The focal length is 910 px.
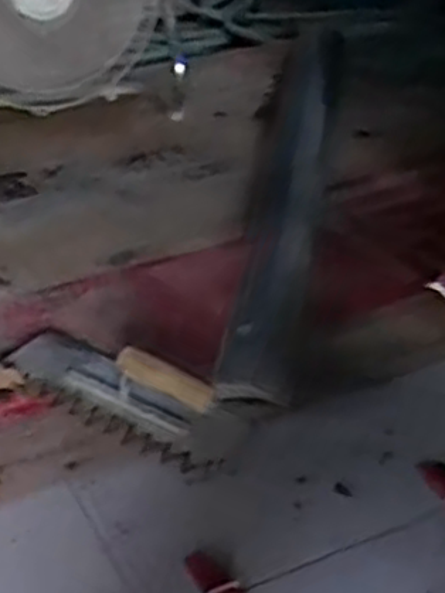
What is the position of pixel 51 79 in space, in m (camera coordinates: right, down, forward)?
(-0.280, -0.355, 1.469)

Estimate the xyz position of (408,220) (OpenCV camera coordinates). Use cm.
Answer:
(24.8, -10.2, 125.3)

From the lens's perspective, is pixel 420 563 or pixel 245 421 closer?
pixel 420 563

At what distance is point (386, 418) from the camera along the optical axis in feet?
3.080

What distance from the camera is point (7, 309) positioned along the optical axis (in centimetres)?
107.5

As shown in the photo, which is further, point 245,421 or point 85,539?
point 245,421

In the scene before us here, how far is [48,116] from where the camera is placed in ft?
4.935

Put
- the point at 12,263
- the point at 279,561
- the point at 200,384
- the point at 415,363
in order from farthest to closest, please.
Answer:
1. the point at 12,263
2. the point at 415,363
3. the point at 200,384
4. the point at 279,561

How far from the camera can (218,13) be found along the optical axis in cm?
206.4

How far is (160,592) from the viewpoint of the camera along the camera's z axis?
75.0 cm

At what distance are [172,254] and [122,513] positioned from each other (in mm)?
449

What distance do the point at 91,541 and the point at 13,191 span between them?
68.2 centimetres

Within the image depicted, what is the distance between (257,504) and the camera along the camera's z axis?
2.733 feet

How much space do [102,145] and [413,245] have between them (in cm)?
53.3

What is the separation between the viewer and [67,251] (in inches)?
46.54

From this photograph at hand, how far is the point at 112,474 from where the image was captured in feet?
2.818

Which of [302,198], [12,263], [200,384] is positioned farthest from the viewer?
[302,198]

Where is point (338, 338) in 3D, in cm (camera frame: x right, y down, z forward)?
(13.2, 5.0, 106.7)

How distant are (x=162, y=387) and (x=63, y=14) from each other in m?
0.722

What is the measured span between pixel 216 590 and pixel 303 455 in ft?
0.619

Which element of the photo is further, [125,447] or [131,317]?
[131,317]

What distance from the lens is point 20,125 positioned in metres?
1.474

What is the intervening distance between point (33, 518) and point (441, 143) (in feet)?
3.060
